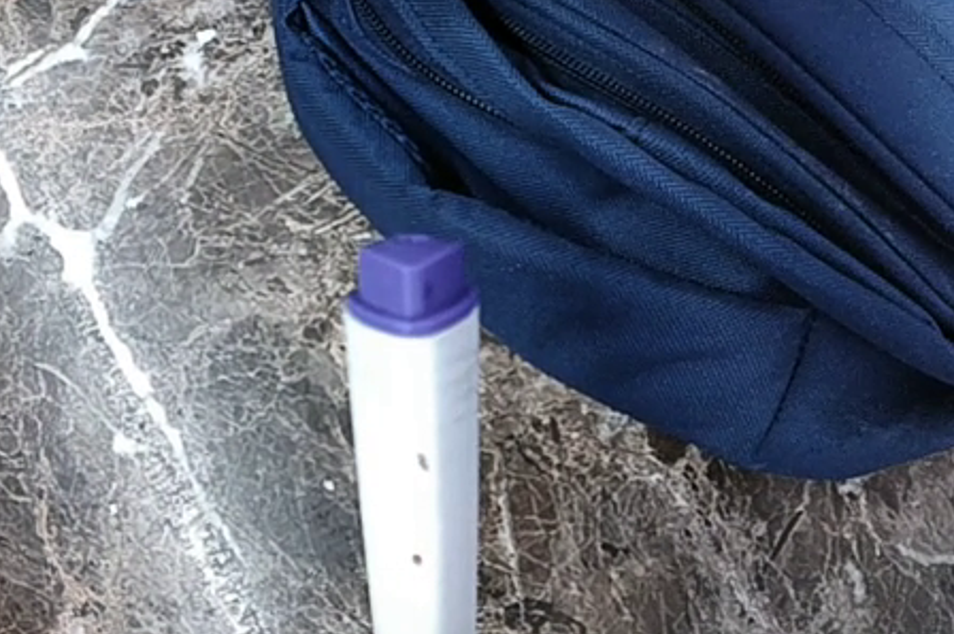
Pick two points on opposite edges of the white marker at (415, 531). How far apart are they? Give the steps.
Real span ≈ 1.3 cm
Endpoints: (363, 531), (478, 531)
Span in the image = 478 - 363 = 115 px
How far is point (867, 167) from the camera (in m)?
0.133
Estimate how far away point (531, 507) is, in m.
0.191
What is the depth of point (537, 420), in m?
0.193
